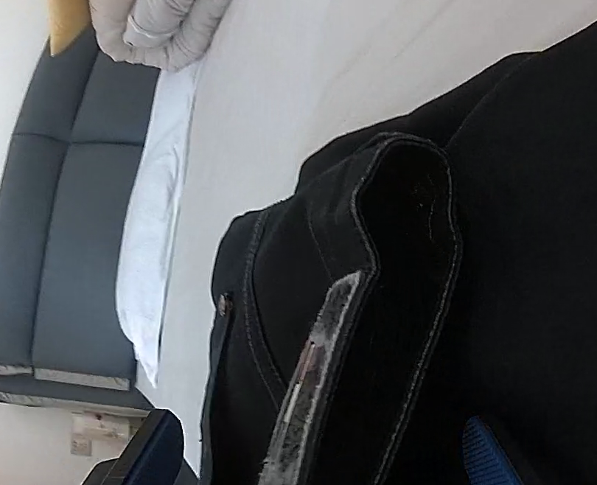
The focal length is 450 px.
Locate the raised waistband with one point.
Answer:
(379, 338)

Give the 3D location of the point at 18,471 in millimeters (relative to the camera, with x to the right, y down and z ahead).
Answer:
(-1075, 804, 1339)

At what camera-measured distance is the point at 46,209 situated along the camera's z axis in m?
1.525

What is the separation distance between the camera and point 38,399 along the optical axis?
1.351 meters

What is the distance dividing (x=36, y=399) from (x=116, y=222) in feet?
2.284

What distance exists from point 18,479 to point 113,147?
52.12 inches

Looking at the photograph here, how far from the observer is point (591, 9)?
94mm

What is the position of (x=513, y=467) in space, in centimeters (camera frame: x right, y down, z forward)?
(4.5, 4.7, 8.1)

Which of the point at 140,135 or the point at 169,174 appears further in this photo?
the point at 140,135

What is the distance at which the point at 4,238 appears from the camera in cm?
143.0

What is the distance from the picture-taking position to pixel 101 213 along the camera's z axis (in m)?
1.599

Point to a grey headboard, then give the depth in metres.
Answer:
(63, 220), 1.541 metres

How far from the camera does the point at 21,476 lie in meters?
1.336

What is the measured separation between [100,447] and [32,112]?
132.0cm

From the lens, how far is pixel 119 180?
165.5 cm

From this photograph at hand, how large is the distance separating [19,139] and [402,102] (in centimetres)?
182.0

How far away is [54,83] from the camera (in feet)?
5.319
